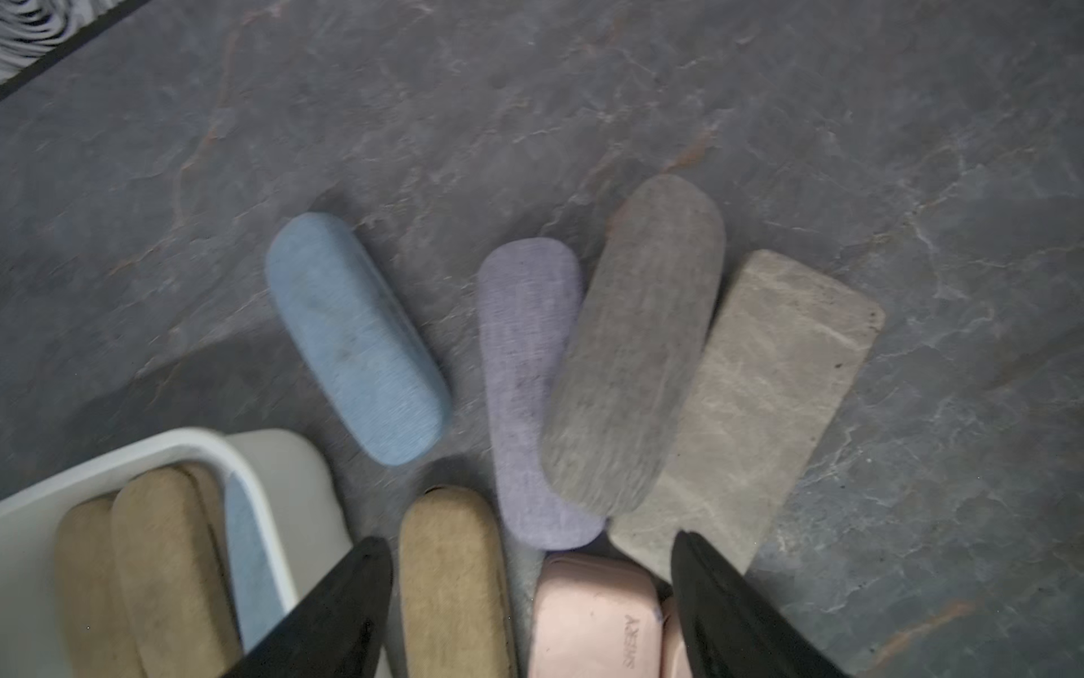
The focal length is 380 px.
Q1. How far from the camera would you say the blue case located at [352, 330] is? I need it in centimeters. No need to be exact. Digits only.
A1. 22

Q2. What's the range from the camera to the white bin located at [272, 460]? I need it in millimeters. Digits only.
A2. 216

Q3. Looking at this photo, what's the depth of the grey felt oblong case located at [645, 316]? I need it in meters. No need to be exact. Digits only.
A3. 0.17

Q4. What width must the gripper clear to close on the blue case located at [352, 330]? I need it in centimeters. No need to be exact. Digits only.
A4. 6

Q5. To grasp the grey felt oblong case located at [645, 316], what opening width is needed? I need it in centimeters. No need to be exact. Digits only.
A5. 6

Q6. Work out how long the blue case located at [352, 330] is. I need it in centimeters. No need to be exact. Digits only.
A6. 16

